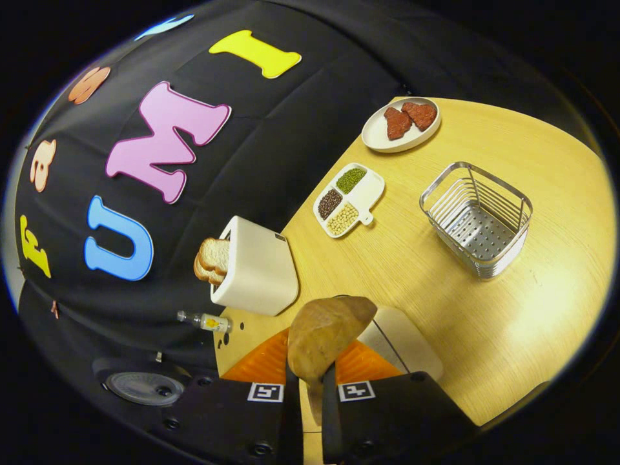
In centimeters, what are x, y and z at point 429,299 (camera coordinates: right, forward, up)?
(14.7, 21.2, -9.2)

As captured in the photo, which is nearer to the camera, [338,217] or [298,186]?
[338,217]

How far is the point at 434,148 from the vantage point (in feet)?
0.949

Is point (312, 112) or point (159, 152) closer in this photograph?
point (159, 152)

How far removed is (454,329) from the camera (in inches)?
6.48

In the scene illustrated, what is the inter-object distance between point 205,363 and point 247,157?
106.5cm

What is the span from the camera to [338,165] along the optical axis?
52.2 centimetres

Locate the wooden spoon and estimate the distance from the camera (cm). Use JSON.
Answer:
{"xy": [327, 330], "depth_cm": 8.8}

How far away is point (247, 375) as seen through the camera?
0.070 meters

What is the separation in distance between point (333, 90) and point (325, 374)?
75.8 cm

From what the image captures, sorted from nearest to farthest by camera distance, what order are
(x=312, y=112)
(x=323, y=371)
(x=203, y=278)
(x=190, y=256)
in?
1. (x=323, y=371)
2. (x=203, y=278)
3. (x=312, y=112)
4. (x=190, y=256)

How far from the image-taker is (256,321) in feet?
1.598

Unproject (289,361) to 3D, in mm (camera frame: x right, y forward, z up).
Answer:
(-10, 84, -72)

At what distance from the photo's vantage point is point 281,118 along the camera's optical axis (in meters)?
0.525

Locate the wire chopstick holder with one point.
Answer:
(476, 219)

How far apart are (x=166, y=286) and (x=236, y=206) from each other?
479 mm

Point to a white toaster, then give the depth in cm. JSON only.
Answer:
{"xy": [257, 274], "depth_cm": 35.4}

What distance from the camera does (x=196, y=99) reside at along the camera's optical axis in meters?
0.405

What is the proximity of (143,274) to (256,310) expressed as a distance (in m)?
0.516

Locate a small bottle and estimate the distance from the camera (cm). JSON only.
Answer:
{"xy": [206, 321], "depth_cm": 51.9}

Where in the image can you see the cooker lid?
(142, 386)

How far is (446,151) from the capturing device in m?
0.266
